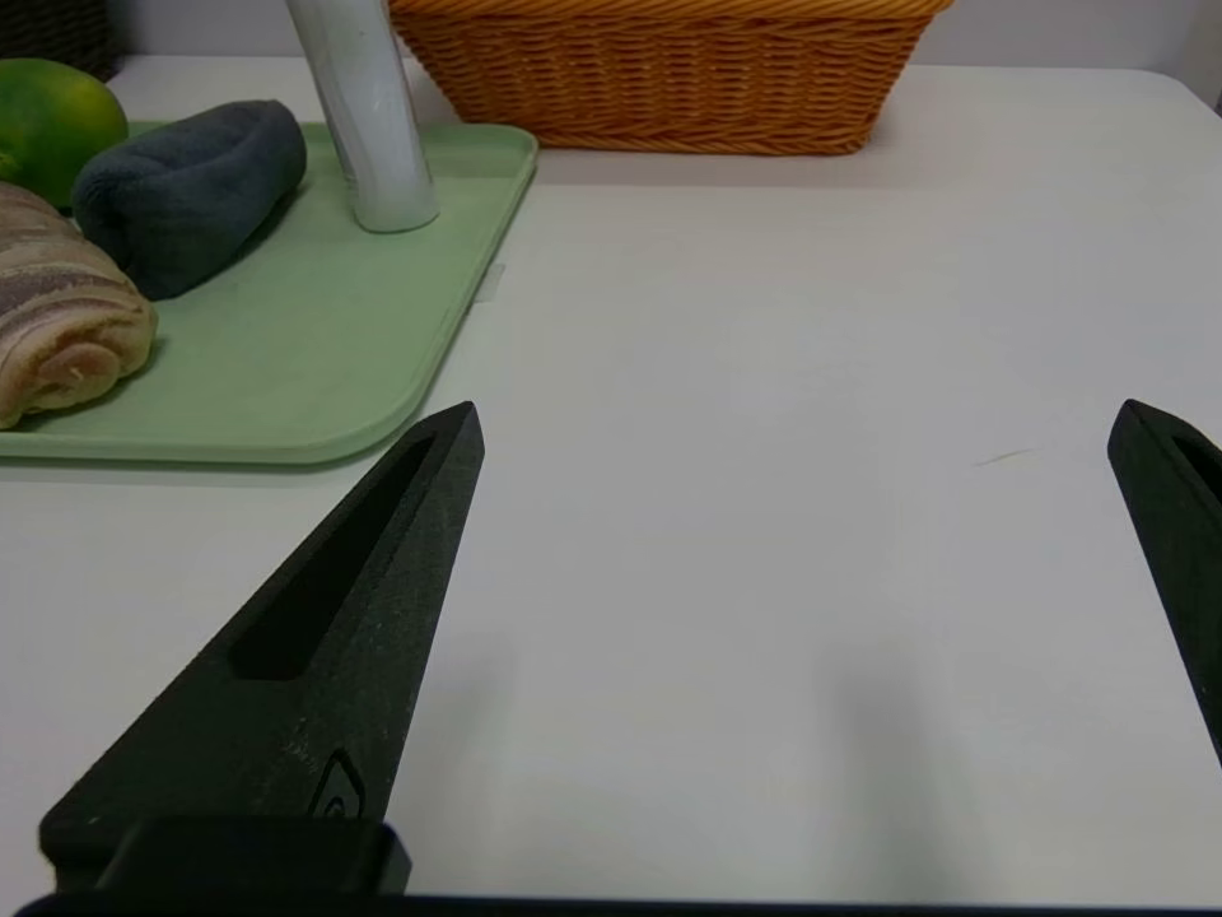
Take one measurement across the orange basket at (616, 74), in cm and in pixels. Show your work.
Actual size ≈ 24.3 cm
Edges: (430, 77), (896, 77)
Size in the image = 896 − 430 = 466 px
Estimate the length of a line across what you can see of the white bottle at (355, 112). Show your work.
Actual size ≈ 3.5 cm
Edges: (327, 121), (407, 96)
Size in the image = √((407 − 327)² + (121 − 96)²) = 84 px
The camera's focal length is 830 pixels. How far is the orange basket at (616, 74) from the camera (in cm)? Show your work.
Distance from the camera = focal length × actual size ÷ size in the image = 830 × 24.3 ÷ 466 = 43.3 cm
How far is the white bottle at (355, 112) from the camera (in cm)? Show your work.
Distance from the camera = focal length × actual size ÷ size in the image = 830 × 3.5 ÷ 84 = 34.6 cm
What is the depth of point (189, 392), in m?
0.296
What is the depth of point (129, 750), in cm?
6.4
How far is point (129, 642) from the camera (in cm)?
22.0
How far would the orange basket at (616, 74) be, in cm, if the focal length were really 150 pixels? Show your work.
Distance from the camera = focal length × actual size ÷ size in the image = 150 × 24.3 ÷ 466 = 7.8 cm
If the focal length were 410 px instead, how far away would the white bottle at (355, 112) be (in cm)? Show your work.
Distance from the camera = focal length × actual size ÷ size in the image = 410 × 3.5 ÷ 84 = 17.1 cm
